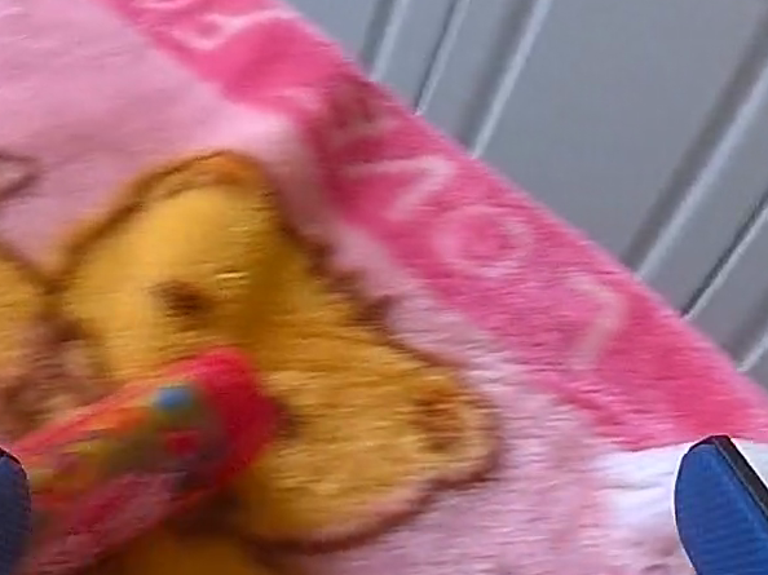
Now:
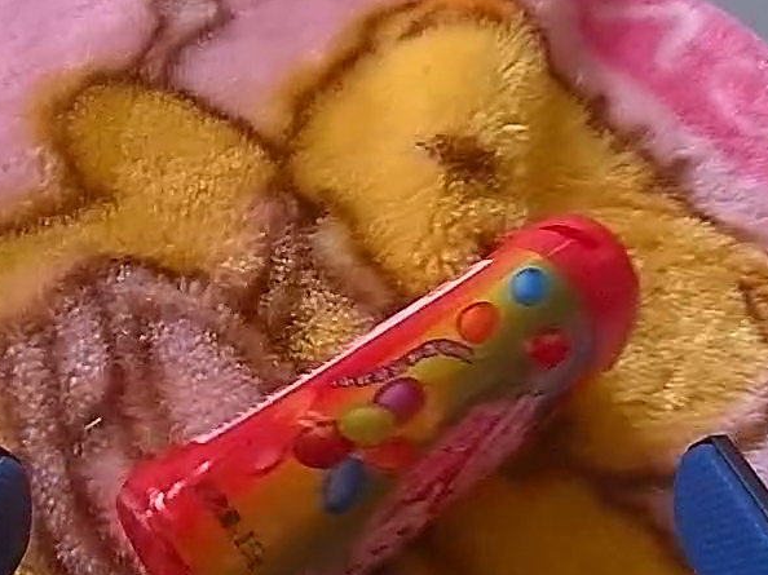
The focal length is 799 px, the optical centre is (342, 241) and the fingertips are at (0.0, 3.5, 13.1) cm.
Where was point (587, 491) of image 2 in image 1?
[237, 550]
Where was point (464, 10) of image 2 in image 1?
[215, 176]
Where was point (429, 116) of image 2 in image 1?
[166, 264]
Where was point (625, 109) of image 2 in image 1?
[346, 256]
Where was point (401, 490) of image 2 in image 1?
[60, 525]
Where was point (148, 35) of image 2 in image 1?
out of view
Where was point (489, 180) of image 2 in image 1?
[201, 316]
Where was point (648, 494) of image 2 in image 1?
[292, 557]
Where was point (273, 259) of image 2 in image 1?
[34, 368]
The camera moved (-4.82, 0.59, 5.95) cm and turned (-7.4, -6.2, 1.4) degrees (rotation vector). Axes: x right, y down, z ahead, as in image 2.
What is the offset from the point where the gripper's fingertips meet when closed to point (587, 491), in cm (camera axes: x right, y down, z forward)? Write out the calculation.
In image 1: (237, 550)
Lens distortion: too large to triangulate
Estimated depth ≈ 13.8 cm
Right of the camera ≈ 4.6 cm
Down from the camera ≈ 4.6 cm
Offset = (right, down, depth) − fingertips = (4.6, 4.6, 13.8) − (0.0, 3.5, 13.1) = (4.6, 1.1, 0.7) cm
Between the fingers? maybe
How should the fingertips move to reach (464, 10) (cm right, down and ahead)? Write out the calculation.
In image 1: (215, 176)
Lens distortion: small
Corrected for the turn = (215, 176) rotated by (7.4, 6.2, -1.4) degrees = (298, 74)
Shift in x = 298 − 464 = -166 px
Pixels from centre = 298 − 342 = -44 px
Depth = (focal length × move right − pixels from centre × move ahead) / shift = (799 × (-4.82) − (-44) × 5.95) / (-166) = (-3851.18 − (-261.8)) / (-166) = -3589.38 / (-166) = 21.6 cm
Right of the camera ≈ 3.4 cm
Down from the camera ≈ -6.5 cm
Offset = (right, down, depth) − fingertips = (3.4, -6.5, 21.6) − (0.0, 3.5, 13.1) = (3.4, -10.0, 8.5) cm
Between the fingers? no
